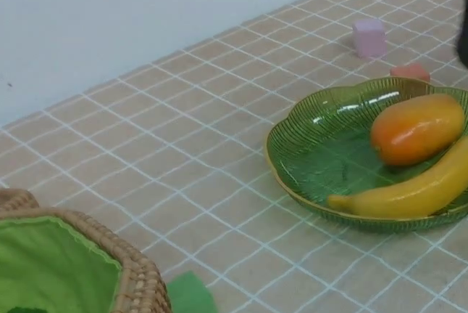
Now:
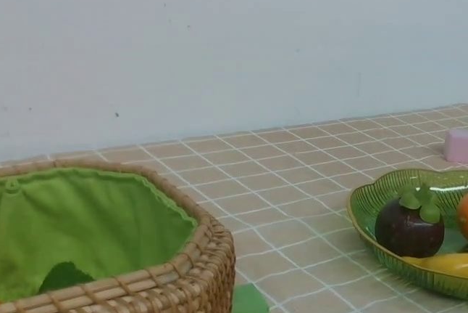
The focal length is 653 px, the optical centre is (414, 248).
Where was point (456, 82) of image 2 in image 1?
out of view
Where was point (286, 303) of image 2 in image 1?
[228, 272]
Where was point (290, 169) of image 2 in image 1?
[202, 106]
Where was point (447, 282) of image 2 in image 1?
[373, 222]
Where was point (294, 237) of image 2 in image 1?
[222, 193]
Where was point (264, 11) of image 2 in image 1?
out of view
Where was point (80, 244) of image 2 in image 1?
[18, 283]
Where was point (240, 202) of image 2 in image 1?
[161, 160]
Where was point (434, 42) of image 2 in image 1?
out of view
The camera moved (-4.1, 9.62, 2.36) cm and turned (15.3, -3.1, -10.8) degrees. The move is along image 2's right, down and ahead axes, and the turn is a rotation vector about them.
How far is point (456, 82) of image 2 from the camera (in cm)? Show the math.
Match in image 1: out of view, so can't triangulate
Depth by eye ≈ 110.7 cm
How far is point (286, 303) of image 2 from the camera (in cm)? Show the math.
Match in image 1: (228, 272)
Lens distortion: small
With the camera's turn undone = (228, 272) rotated by (-15.3, 3.1, 10.8) degrees = (241, 416)
Disparity in y = 416 - 303 = 113 px
Pixels from centre = 416 - 248 = 168 px
Depth = (focal length · move down - pixels from centre · move ahead) / disparity = (653 · 9.62 - 168 · 2.36) / 113 = (6281.86 - 396.48) / 113 = 5885.38 / 113 = 52.1 cm
